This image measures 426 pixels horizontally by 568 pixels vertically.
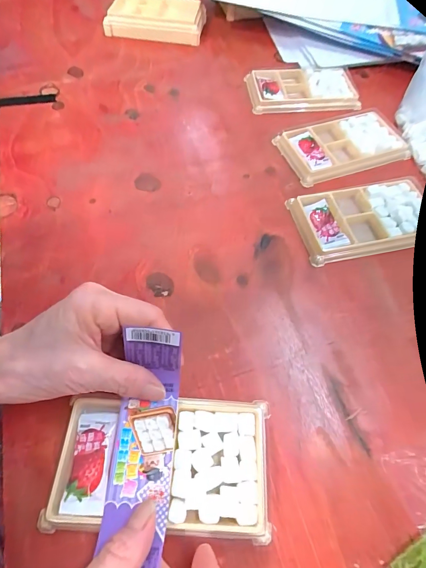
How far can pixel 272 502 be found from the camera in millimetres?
199

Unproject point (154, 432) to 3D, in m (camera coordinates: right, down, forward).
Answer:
(-0.037, 0.096, 0.202)

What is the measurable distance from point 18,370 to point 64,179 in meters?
0.229

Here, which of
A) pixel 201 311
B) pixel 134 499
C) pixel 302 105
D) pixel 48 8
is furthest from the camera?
pixel 48 8

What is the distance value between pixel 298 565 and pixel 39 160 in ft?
1.363

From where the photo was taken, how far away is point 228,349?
24.7 cm

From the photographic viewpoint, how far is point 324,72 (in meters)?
0.425

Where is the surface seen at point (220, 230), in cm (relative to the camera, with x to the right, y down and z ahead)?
(0.8, -5.1, 30.3)

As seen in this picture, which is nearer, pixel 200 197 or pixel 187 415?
pixel 187 415

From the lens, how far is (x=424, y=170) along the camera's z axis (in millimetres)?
352

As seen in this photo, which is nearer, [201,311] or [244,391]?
[244,391]

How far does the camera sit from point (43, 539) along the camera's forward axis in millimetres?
185

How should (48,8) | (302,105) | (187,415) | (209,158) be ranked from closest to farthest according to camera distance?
(187,415) → (209,158) → (302,105) → (48,8)

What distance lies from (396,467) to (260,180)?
0.914 feet

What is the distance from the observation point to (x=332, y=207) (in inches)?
12.36

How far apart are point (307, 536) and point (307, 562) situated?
1.2 centimetres

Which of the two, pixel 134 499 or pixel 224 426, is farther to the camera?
pixel 224 426

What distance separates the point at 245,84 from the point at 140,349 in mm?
402

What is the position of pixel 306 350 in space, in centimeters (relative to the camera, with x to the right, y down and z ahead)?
(7.4, 5.2, 24.8)

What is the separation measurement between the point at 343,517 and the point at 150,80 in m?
0.506

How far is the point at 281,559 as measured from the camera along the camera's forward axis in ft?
0.611

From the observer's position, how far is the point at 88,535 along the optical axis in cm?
18.7

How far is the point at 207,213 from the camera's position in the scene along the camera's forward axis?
0.314 m
